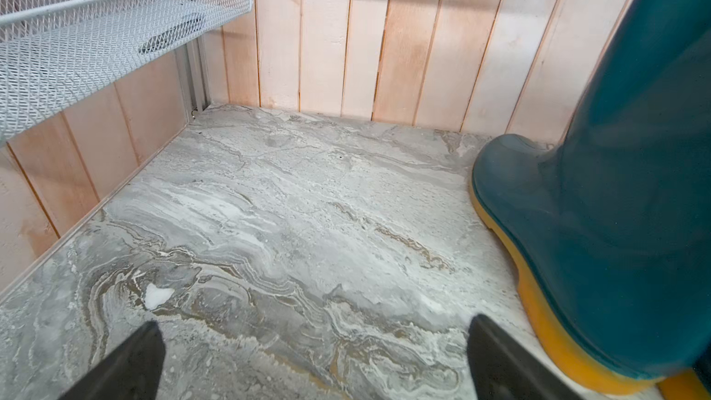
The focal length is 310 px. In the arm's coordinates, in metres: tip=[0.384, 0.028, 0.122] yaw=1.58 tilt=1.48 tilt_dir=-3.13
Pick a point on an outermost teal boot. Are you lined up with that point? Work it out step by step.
Outermost teal boot: pixel (646, 159)
Going straight down, the gripper lands: below the image
Error right in the image ≈ 0.167 m
Error up in the image ≈ 0.076 m
Image right, in the arm's axes = (cos(yaw), sin(yaw)) = (cos(1.58), sin(1.58)) = (-0.009, 1.000)
Image up, in the arm's axes = (-sin(yaw), cos(yaw)) = (-1.000, -0.009)
Move = error right × image right + error up × image up = 0.167 × (-0.009, 1.000) + 0.076 × (-1.000, -0.009) = (-0.078, 0.166) m
New position = tip + move = (0.384, 0.028) + (-0.078, 0.166) = (0.306, 0.194) m
Length of the move = √((-0.078)² + 0.166²) = 0.183 m
Lined up (within 0.02 m)? 0.183 ≥ 0.02, so no
